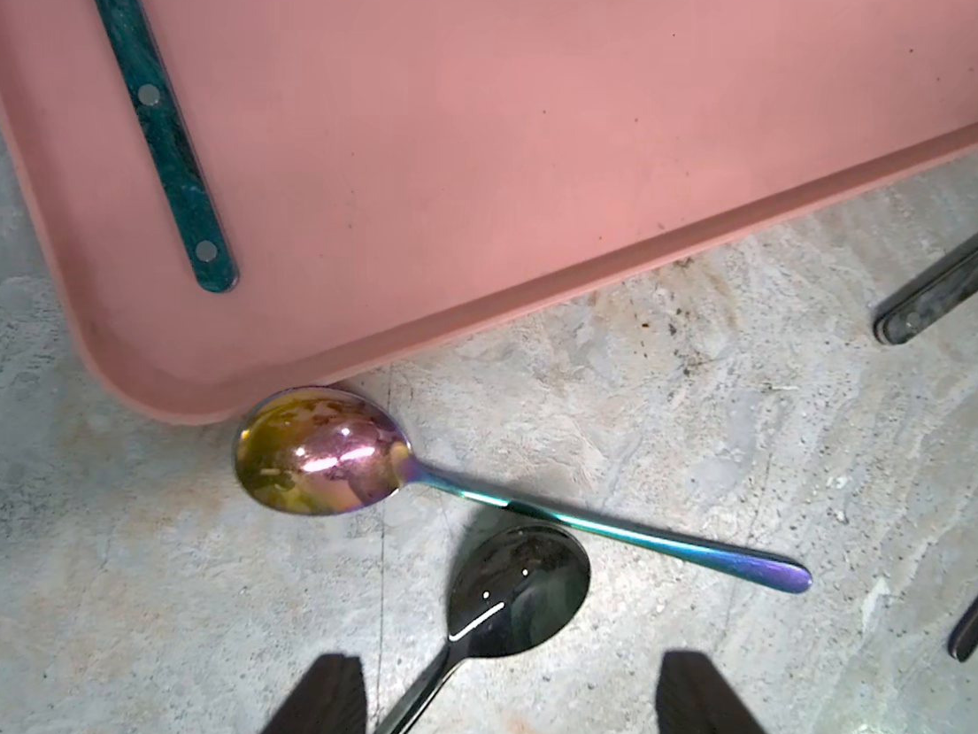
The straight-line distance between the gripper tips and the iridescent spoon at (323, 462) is 3.9 inches.
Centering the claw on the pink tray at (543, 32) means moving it 0.5 inches to the right and 3.3 inches up.
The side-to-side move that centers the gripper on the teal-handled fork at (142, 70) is 4.5 inches to the left.
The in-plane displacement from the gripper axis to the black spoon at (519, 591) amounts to 0.1 inches to the right and 2.5 inches down.
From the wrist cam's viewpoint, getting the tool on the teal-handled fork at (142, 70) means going up.
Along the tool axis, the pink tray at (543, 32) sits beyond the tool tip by 6.8 inches.
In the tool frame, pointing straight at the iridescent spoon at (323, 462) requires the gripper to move down.
